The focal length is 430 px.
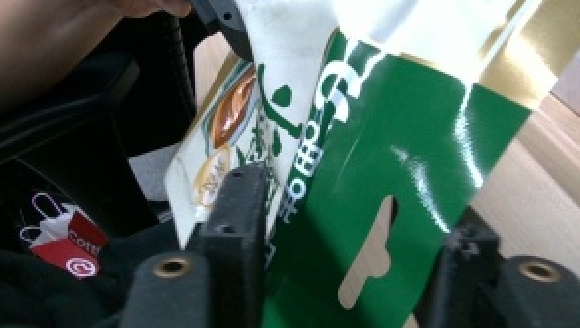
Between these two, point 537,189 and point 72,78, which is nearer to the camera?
point 537,189

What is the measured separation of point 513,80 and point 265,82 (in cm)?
8.0

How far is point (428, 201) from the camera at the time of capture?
7.7 cm

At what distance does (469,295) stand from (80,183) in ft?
1.495

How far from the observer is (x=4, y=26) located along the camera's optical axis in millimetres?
332

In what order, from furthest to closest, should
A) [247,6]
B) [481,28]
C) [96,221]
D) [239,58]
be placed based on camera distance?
[96,221], [239,58], [247,6], [481,28]

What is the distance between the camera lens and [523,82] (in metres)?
0.069

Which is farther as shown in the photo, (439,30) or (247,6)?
(247,6)

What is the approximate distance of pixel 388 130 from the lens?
0.264ft

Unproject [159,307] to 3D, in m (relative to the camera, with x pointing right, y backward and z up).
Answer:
(-0.019, -0.062, -0.021)

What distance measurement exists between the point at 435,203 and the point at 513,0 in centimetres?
3.5

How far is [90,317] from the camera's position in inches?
11.09

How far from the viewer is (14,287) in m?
0.306

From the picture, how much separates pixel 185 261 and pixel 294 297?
0.030 meters

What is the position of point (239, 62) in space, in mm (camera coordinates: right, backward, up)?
(-21, -180, 42)

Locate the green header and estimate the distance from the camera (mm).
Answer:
(384, 156), 81 mm

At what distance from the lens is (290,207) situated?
0.094 metres

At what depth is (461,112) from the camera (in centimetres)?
7.3
